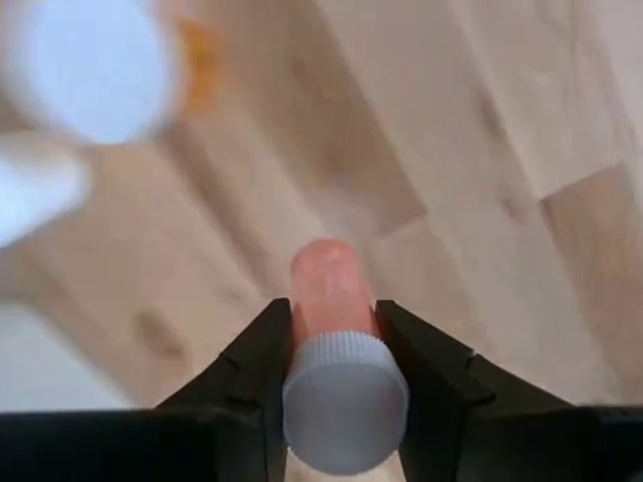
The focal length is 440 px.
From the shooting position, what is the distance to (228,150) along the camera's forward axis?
0.620 ft

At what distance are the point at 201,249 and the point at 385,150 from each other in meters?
0.097

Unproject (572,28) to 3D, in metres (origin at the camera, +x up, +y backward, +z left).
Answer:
(0.081, -0.171, -0.096)

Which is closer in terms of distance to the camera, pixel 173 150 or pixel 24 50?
pixel 24 50

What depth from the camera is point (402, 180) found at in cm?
19.3

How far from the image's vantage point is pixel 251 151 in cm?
18.9

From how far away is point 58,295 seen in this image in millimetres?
217

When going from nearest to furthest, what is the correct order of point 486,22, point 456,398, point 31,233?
point 456,398, point 486,22, point 31,233

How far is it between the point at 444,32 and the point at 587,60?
5.7 cm

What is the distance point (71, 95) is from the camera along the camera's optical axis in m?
0.118

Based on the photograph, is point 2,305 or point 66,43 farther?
point 2,305

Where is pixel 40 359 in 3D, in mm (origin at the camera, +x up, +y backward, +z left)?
(-65, -228, 154)

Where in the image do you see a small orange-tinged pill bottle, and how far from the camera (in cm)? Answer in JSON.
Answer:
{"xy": [327, 288], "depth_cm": 10.2}

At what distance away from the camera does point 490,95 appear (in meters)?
0.180

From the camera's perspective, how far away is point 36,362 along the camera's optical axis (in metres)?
0.228

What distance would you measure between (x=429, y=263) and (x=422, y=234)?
0.59 inches

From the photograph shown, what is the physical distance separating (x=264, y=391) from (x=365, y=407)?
2.2 cm

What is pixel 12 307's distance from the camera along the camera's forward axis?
0.216 m
